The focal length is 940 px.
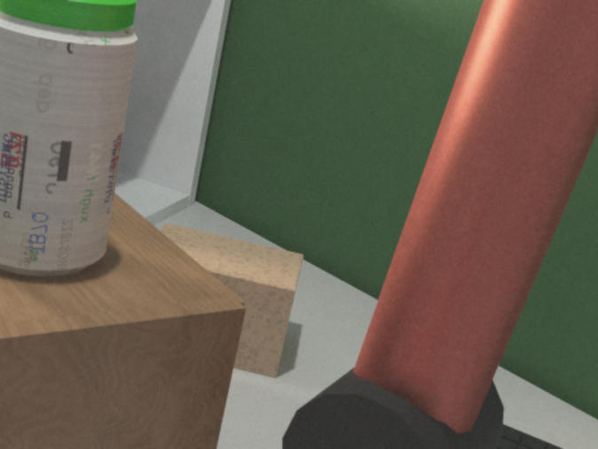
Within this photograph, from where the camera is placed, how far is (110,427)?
0.46m

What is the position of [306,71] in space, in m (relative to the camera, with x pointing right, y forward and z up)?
(0.008, 0.980, 0.160)

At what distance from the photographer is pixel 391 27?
904mm

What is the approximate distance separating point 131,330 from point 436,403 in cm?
15.1

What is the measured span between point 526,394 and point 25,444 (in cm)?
51.0

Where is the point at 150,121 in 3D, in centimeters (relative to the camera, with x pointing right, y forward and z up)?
(-16.9, 106.4, 11.8)

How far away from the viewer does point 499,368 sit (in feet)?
2.82

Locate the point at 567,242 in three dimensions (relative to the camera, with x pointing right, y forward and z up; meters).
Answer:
(0.231, 0.815, -0.016)

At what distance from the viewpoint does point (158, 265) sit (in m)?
0.51

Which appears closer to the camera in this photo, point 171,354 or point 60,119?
point 60,119

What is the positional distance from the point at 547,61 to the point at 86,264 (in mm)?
243

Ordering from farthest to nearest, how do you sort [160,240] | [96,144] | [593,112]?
1. [160,240]
2. [96,144]
3. [593,112]

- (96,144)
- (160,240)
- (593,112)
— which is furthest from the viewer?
(160,240)

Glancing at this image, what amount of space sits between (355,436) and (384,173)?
499 millimetres

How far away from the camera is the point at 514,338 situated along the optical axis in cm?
86.1

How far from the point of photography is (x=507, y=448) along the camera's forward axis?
698 millimetres

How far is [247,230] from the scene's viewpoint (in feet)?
3.44

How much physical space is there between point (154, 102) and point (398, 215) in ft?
1.05

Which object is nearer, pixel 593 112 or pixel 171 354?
pixel 593 112

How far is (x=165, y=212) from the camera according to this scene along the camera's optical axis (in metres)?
1.02

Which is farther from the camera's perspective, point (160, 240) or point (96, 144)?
point (160, 240)

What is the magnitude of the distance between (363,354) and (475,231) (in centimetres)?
9.8

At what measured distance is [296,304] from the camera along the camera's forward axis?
2.934 ft
